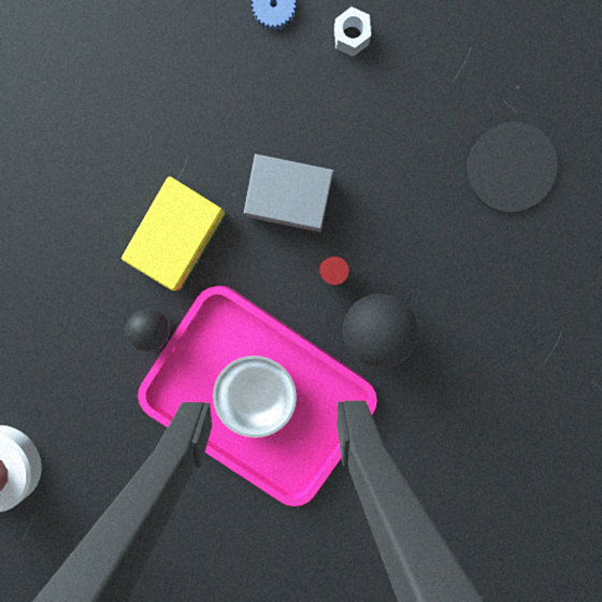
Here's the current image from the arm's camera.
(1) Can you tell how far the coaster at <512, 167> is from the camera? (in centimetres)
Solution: That's 40.4 cm.
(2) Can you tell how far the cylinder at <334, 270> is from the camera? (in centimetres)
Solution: That's 37.2 cm.
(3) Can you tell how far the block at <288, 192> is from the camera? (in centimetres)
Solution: That's 38.6 cm.
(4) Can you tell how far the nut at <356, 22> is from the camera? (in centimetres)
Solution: That's 39.2 cm.
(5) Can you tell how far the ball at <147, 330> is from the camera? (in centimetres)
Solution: That's 38.9 cm.
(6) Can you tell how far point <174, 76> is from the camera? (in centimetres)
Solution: That's 40.9 cm.
